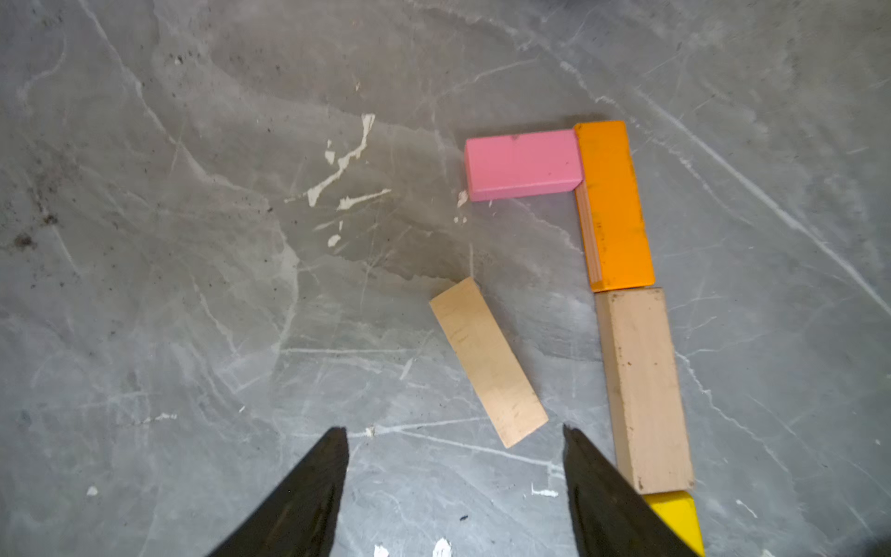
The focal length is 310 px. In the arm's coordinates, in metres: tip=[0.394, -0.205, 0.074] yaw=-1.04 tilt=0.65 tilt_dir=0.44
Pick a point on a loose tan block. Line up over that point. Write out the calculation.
Loose tan block: pixel (487, 359)
Going straight down, the gripper lands at: (439, 397)
Offset right in the image ≈ 0.022 m
Offset up in the image ≈ 0.018 m
Image right, in the arm's axes = (cos(yaw), sin(yaw)) = (cos(-1.04), sin(-1.04)) = (0.506, -0.862)
Image up, in the arm's axes = (-sin(yaw), cos(yaw)) = (0.862, 0.506)
Move = offset right * image right + offset up * image up = 0.022 * (0.506, -0.862) + 0.018 * (0.862, 0.506) = (0.027, -0.010) m
Target = tip + move = (0.394, -0.205) + (0.027, -0.010) = (0.421, -0.215) m
Length of the move = sqrt(0.027^2 + (-0.010)^2) = 0.029 m
Lined up before the move (within 0.02 m)? 0.029 >= 0.02, so no
